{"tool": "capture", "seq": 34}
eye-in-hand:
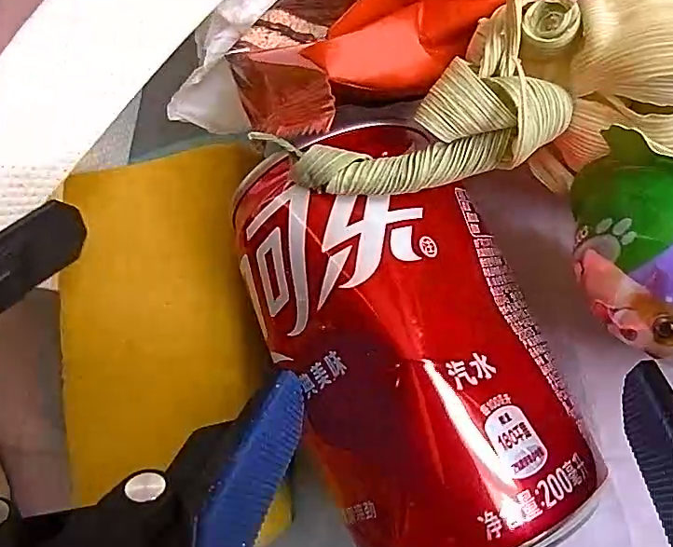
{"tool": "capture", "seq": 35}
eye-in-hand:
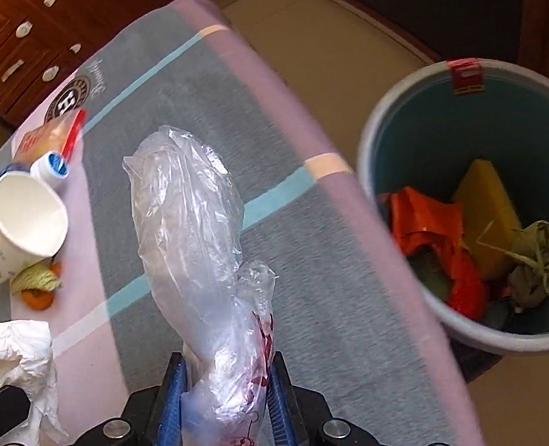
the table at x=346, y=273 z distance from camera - 0.161 m
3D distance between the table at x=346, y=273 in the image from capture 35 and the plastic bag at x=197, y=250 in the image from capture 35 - 0.092 m
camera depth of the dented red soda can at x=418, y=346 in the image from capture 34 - 0.101 m
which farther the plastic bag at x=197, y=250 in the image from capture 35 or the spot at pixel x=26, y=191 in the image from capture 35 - the spot at pixel x=26, y=191 in the image from capture 35
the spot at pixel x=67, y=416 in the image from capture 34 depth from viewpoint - 0.176 m
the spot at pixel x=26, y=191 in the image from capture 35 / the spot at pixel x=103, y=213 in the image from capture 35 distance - 0.065 m
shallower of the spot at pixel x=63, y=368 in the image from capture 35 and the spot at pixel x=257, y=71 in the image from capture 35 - the spot at pixel x=63, y=368 in the image from capture 35
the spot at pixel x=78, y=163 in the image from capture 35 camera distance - 0.293 m
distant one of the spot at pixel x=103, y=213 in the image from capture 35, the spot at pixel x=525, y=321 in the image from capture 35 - the spot at pixel x=525, y=321 in the image from capture 35
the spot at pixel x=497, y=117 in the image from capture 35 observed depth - 0.277 m
